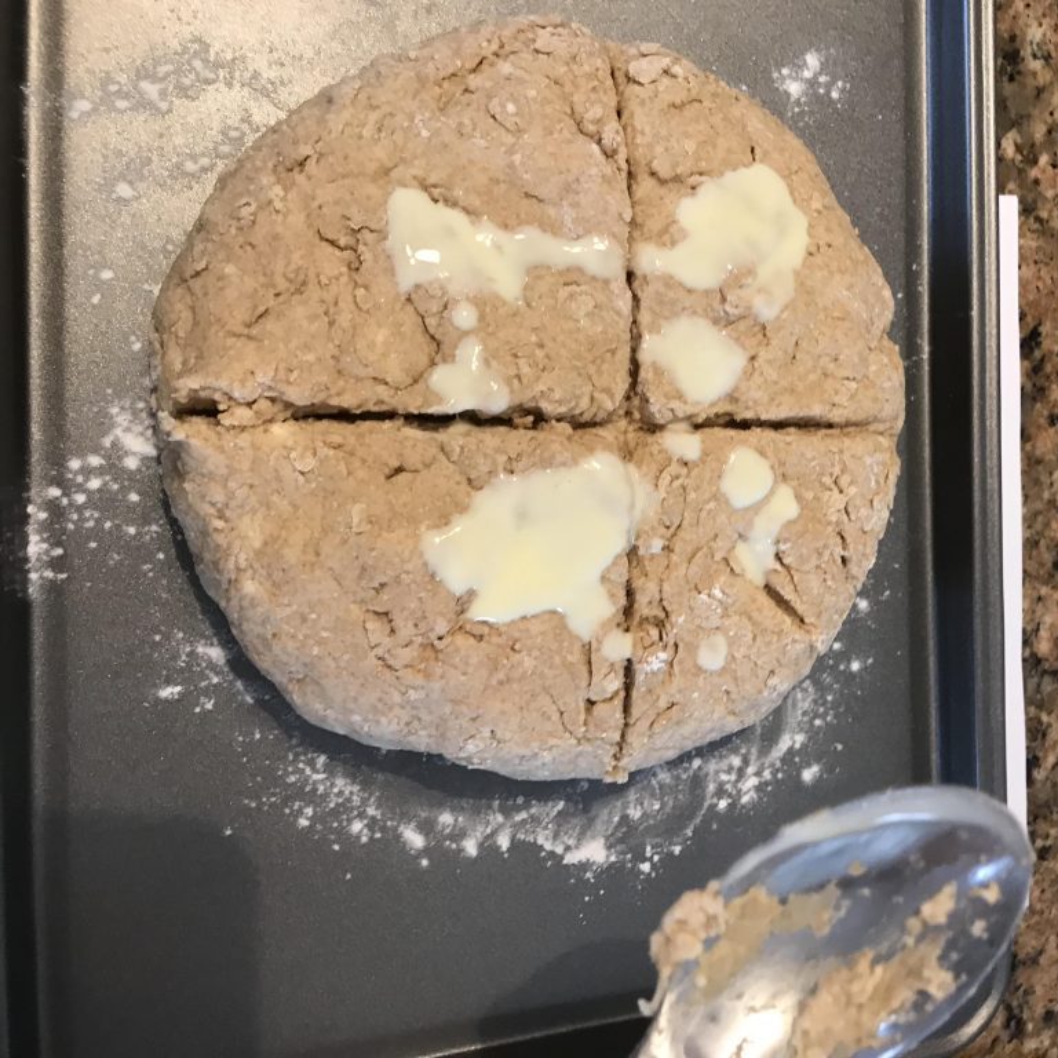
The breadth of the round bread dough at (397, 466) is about 20.5 centimeters.
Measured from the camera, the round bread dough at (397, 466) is 35.4 centimeters away.
